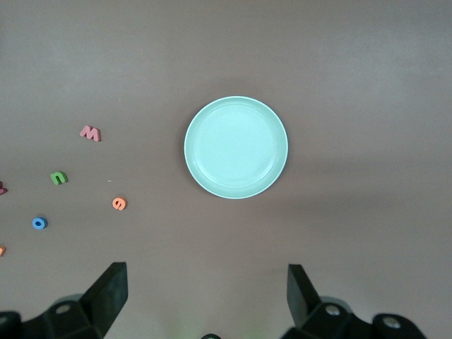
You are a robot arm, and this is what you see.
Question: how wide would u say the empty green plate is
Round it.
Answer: That'd be about 8 inches.

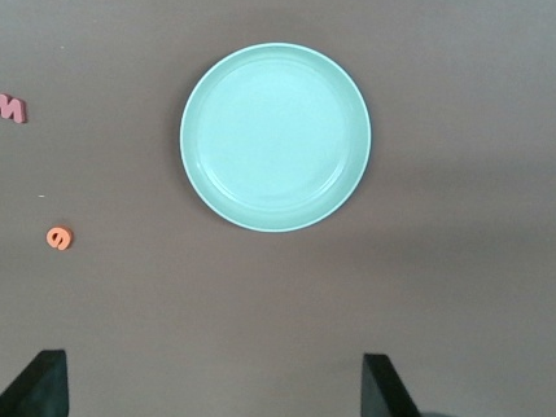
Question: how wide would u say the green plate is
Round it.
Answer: That'd be about 8 inches.

